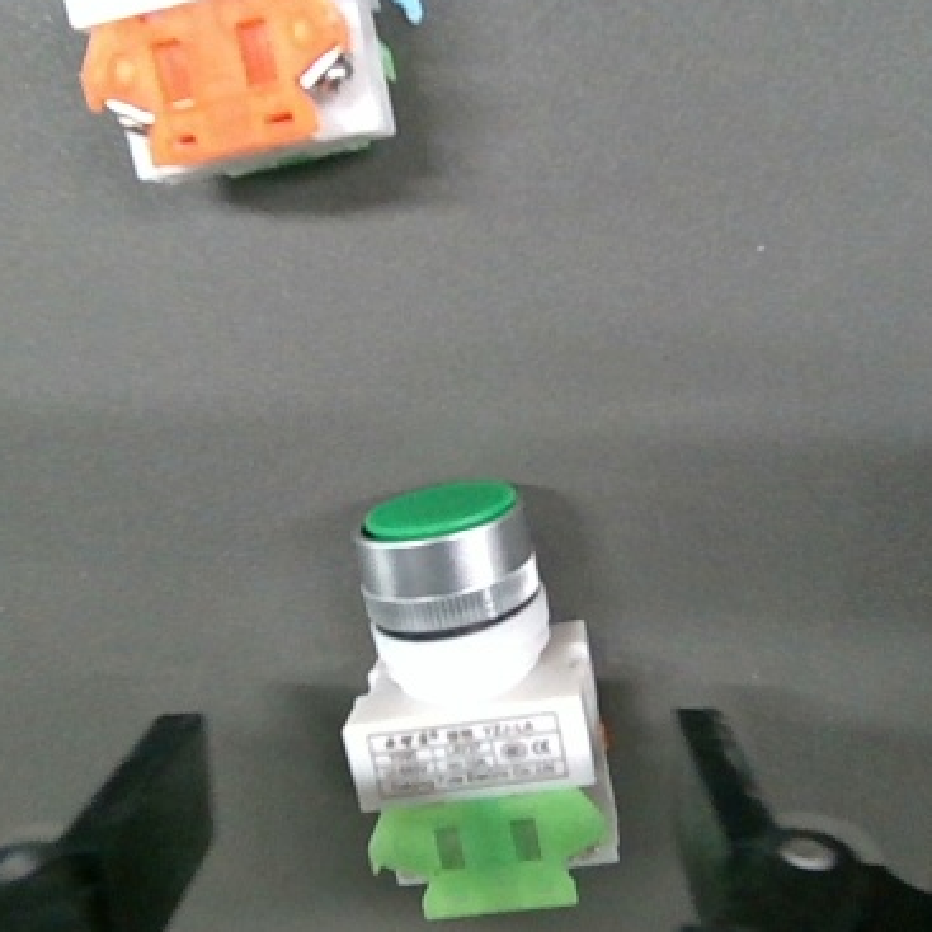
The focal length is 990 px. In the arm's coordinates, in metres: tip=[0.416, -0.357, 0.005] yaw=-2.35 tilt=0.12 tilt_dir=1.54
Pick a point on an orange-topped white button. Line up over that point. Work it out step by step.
Orange-topped white button: at (229, 34)
Where the gripper would land: (443, 791)
Offset right in the image ≈ -0.021 m
Offset up in the image ≈ 0.118 m
Image right, in the arm's axes = (cos(yaw), sin(yaw)) = (cos(-2.35), sin(-2.35)) = (-0.703, -0.711)
Image up, in the arm's axes = (-sin(yaw), cos(yaw)) = (0.711, -0.703)
Move = offset right × image right + offset up × image up = -0.021 × (-0.703, -0.711) + 0.118 × (0.711, -0.703) = (0.099, -0.068) m
Goal = tip + move = (0.416, -0.357) + (0.099, -0.068) = (0.515, -0.425) m
Distance to move = √(0.099² + (-0.068)²) = 0.120 m
Already lined up (within 0.02 m)? 0.120 ≥ 0.02, so no
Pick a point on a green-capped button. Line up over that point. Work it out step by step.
Green-capped button: at (455, 737)
Where the gripper would land: (443, 791)
Offset right in the image ≈ 0.005 m
Offset up in the image ≈ 0.018 m
Image right, in the arm's axes = (cos(yaw), sin(yaw)) = (cos(-2.35), sin(-2.35)) = (-0.703, -0.711)
Image up, in the arm's axes = (-sin(yaw), cos(yaw)) = (0.711, -0.703)
Move = offset right × image right + offset up × image up = 0.005 × (-0.703, -0.711) + 0.018 × (0.711, -0.703) = (0.009, -0.016) m
Goal = tip + move = (0.416, -0.357) + (0.009, -0.016) = (0.425, -0.373) m
Distance to move = √(0.009² + (-0.016)²) = 0.018 m
Already lined up (within 0.02 m)? 0.018 < 0.02, so yes
